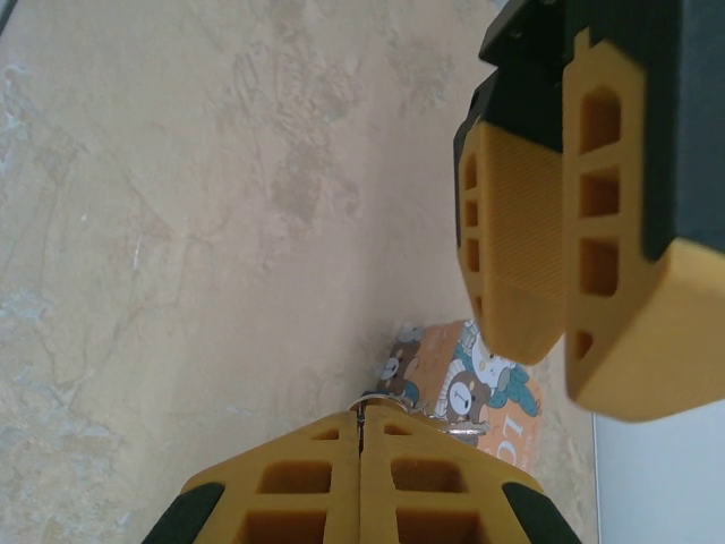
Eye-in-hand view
point <76, 428> depth: 23.6 cm
lens-to-point <207, 340> distance: 28.9 cm
point <514, 377> depth (from camera): 37.7 cm
point <66, 278> observed depth: 24.4 cm
point <419, 164> camera depth: 46.1 cm
camera depth of point <596, 151>: 7.1 cm
viewer distance to point <214, 40>: 33.0 cm
